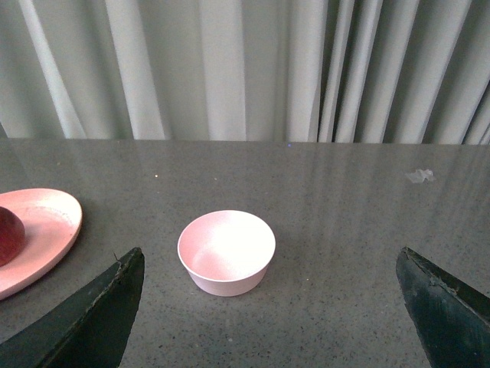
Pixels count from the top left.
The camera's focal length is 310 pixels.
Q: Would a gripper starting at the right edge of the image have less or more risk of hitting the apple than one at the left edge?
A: less
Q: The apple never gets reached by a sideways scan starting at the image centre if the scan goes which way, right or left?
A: right
